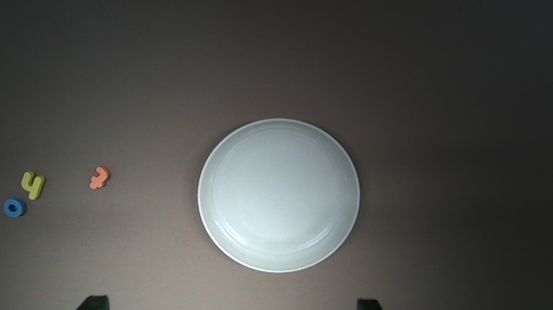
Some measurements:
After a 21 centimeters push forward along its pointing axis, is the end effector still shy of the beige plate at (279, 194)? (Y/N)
Y
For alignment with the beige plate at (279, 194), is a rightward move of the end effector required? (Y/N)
Y
